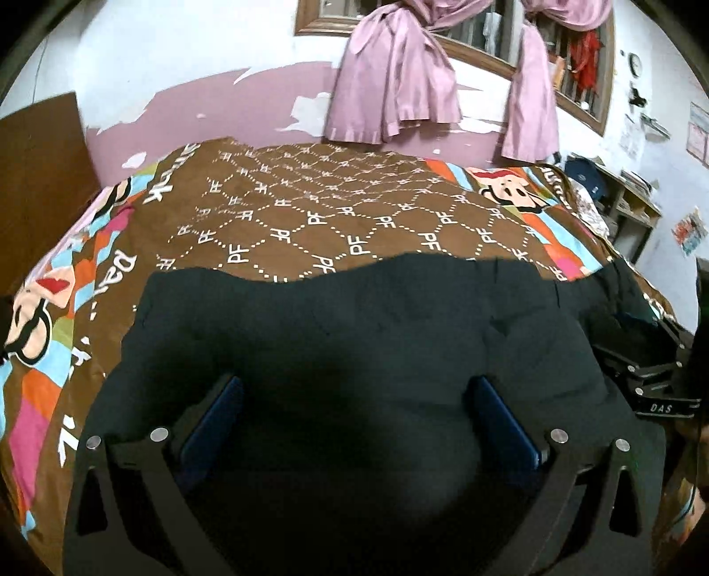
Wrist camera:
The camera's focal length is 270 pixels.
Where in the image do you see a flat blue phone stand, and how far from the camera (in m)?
Not in this picture.

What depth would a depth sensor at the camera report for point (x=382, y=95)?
About 0.682 m.

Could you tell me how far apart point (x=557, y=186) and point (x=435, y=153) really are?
About 0.531 m.

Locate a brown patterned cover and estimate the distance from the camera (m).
(x=337, y=217), 0.400 m

